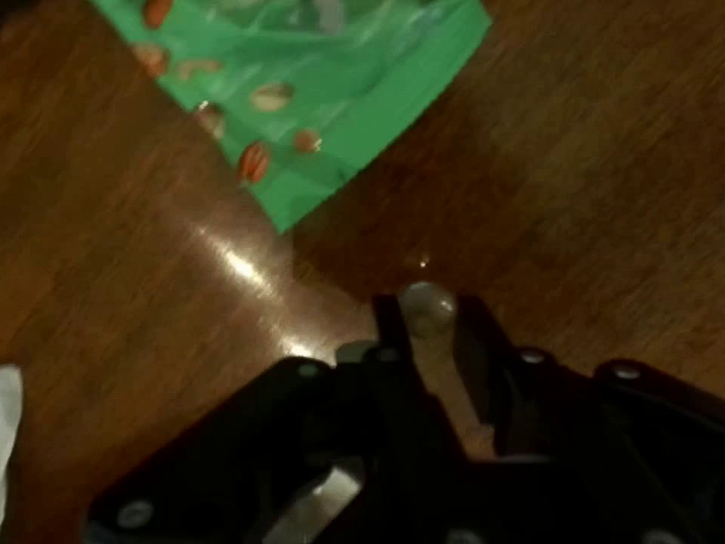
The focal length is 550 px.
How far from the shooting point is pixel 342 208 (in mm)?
183

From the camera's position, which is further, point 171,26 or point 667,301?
point 667,301

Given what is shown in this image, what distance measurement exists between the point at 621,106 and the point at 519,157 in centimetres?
3.4

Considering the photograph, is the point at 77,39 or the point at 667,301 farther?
the point at 667,301

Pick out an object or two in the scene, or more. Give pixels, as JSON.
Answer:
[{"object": "clear glass pebble", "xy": [428, 304]}]

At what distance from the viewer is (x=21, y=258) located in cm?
18.3

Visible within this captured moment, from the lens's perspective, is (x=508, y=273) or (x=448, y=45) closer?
(x=448, y=45)

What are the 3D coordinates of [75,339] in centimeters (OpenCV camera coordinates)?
(-10.2, 2.4, 19.2)

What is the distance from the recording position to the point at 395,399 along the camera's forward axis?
10.4 cm

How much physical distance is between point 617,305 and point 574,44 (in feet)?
0.284

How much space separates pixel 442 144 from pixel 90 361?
144 mm

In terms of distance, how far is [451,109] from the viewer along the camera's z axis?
176mm

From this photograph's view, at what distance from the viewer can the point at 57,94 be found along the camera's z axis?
0.169m

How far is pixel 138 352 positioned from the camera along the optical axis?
194mm

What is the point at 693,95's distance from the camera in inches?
7.01

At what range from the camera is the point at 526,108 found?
0.177 metres

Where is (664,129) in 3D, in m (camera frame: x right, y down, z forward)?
(0.094, -0.044, 0.180)
